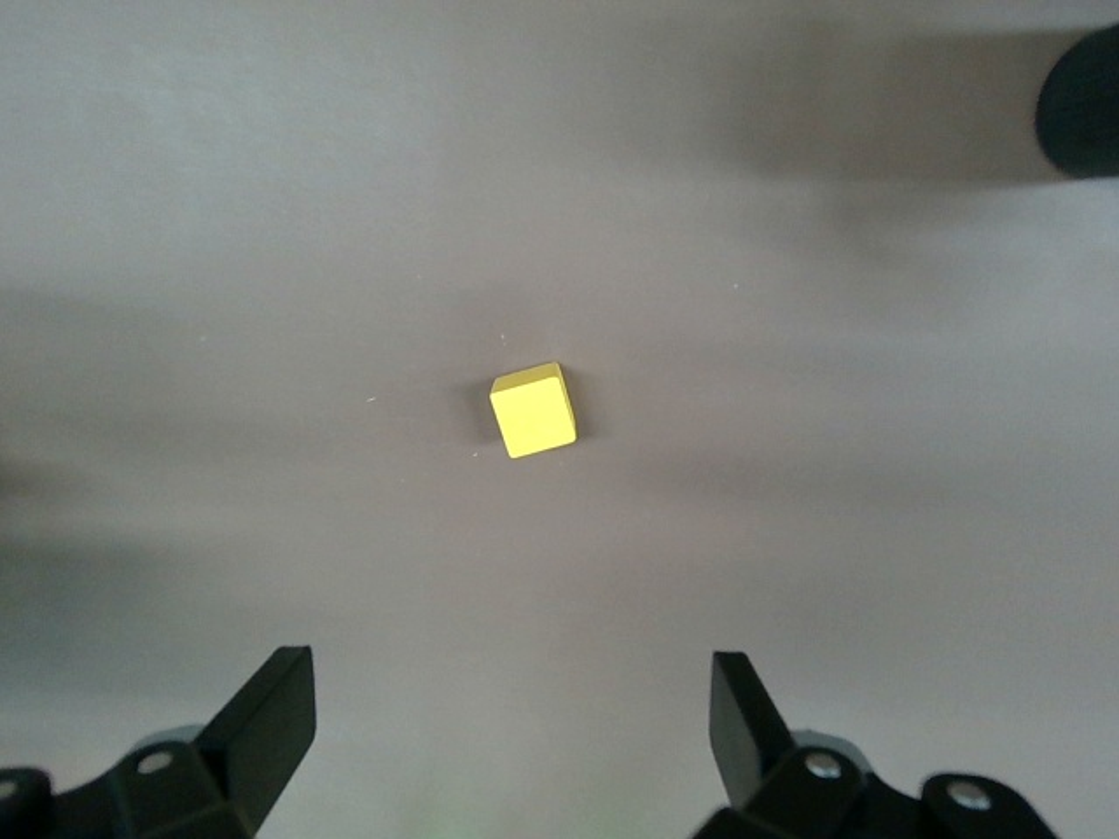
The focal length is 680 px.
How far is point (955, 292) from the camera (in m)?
0.49
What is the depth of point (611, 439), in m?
0.53
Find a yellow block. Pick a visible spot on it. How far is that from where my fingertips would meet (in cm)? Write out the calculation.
Where the fingertips would meet: pixel (519, 668), depth ≈ 16.4 cm
Yellow block: pixel (530, 401), depth ≈ 46.8 cm
Ahead = object depth − fingertip depth = 46.8 − 16.4 = 30.4 cm
Right of the fingertips ≈ -1.2 cm
Down from the fingertips ≈ -7.4 cm
Total distance = √(ahead² + right² + down²) = √(30.4² + (-1.2)² + (-7.4)²) = 31.3 cm
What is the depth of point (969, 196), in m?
0.47
